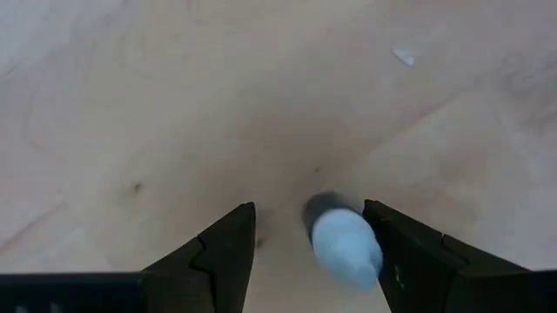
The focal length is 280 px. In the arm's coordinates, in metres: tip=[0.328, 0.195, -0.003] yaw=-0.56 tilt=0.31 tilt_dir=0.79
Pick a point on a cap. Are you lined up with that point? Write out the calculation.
Cap: pixel (349, 252)
Spot straight below the gripper: (306, 208)
Offset right in the image ≈ 0.006 m
Offset up in the image ≈ -0.004 m
Image right, in the arm's axes = (cos(yaw), sin(yaw)) = (cos(-0.56), sin(-0.56)) = (0.847, -0.531)
Image up, in the arm's axes = (-sin(yaw), cos(yaw)) = (0.531, 0.847)
Move = offset right × image right + offset up × image up = 0.006 × (0.847, -0.531) + (-0.004) × (0.531, 0.847) = (0.003, -0.007) m
New position = tip + move = (0.328, 0.195) + (0.003, -0.007) = (0.331, 0.188) m
Distance to move = √(0.003² + (-0.007)²) = 0.008 m
Lined up (within 0.02 m)? 0.008 < 0.02, so yes
